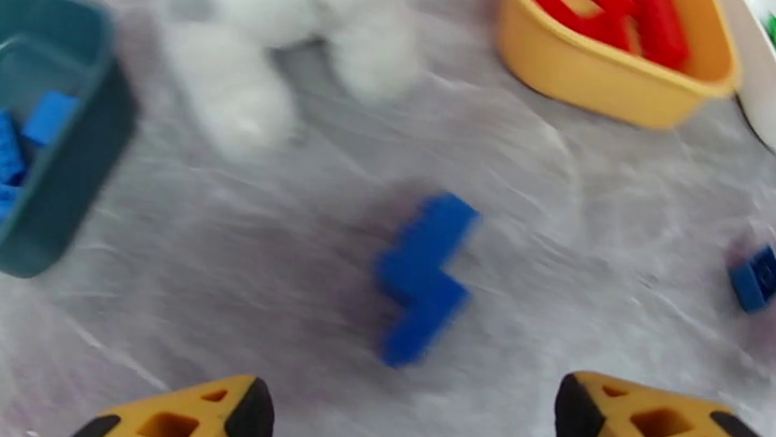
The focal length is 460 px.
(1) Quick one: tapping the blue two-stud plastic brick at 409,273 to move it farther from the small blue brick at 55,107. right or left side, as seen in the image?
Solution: left
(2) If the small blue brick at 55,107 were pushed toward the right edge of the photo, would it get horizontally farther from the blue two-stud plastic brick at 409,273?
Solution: no
